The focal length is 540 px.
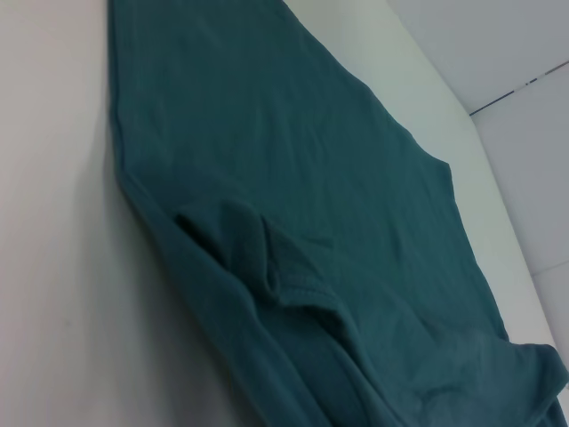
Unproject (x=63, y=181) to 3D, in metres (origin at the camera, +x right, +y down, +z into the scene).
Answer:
(-0.081, -0.013, 0.206)

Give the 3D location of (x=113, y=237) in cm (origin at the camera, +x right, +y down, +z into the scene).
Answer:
(-6.5, 0.8, 21.4)

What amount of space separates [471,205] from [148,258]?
2.090 ft

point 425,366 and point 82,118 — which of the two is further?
point 425,366

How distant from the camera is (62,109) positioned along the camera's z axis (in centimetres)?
22.2

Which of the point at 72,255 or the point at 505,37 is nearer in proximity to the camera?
the point at 72,255

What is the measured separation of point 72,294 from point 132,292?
26mm

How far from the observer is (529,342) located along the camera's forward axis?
2.308 ft

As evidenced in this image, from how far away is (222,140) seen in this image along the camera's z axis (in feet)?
1.007

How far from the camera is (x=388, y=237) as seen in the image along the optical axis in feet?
1.480

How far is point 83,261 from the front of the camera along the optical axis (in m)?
0.198

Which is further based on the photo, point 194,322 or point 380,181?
point 380,181

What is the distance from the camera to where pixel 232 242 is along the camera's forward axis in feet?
0.826

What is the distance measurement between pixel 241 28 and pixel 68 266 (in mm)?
257

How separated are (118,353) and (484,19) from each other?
0.917 meters

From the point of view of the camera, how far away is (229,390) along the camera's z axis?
22.9 cm

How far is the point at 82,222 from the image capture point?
20.5 centimetres
